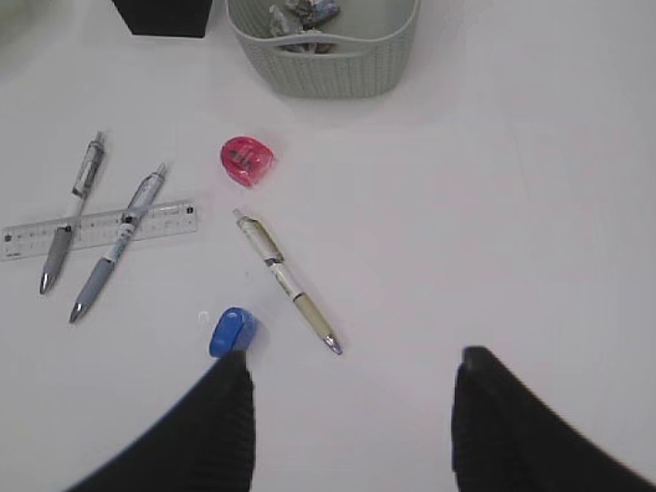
Do you think the blue sharpener at (231, 332) or the spot at (230, 456) is closer to the camera?
A) the blue sharpener at (231, 332)
B) the spot at (230, 456)
=> B
Can you tell if the spot at (144, 303) is closer to the camera than the spot at (301, 21)?
A) No
B) Yes
=> B
Say how far the spot at (148, 259) is from the blue sharpener at (231, 332).
A) 7 centimetres
B) 11 centimetres
=> B
The spot at (600, 178) — depth?
A) 93 centimetres
B) 48 centimetres
C) 177 centimetres
=> B
Does the spot at (469, 170) sit beyond the 20 centimetres mark from the camera?
A) No
B) Yes
=> B
